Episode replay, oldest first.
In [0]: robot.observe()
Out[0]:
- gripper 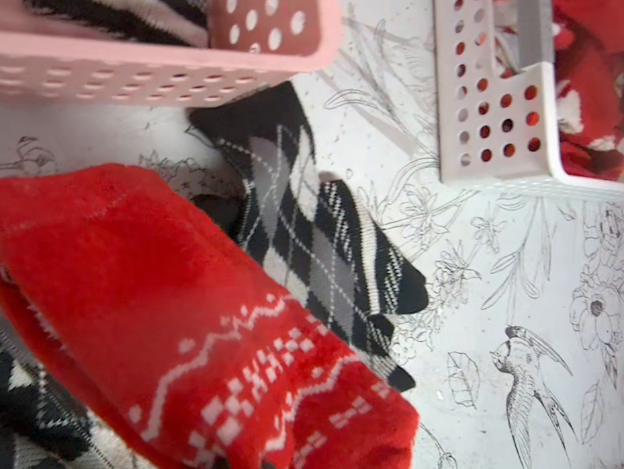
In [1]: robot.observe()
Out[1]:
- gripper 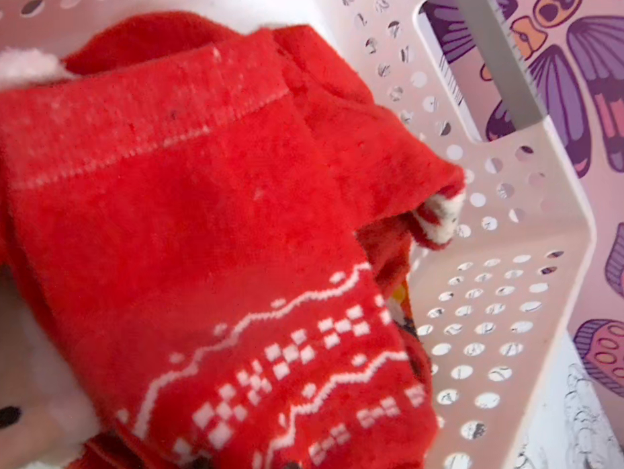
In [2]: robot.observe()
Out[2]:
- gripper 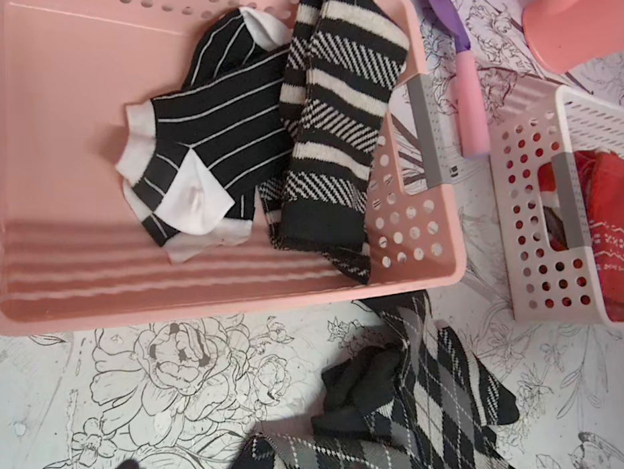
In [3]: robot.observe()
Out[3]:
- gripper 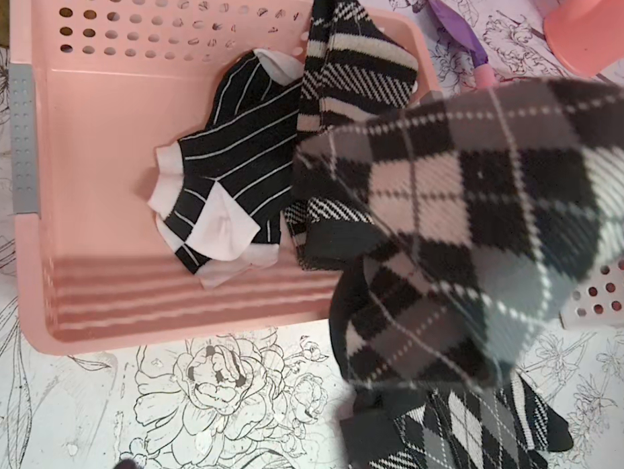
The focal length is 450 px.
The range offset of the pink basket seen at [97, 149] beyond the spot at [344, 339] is 133 millimetres.
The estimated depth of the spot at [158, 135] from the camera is 328 millimetres.
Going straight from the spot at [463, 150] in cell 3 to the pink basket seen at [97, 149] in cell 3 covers 260 millimetres.
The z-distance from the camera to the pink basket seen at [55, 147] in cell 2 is 260 millimetres.
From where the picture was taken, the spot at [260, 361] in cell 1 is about 99 millimetres away.
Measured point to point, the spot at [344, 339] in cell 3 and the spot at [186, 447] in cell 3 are 169 millimetres apart.
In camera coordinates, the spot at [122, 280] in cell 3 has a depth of 285 millimetres.
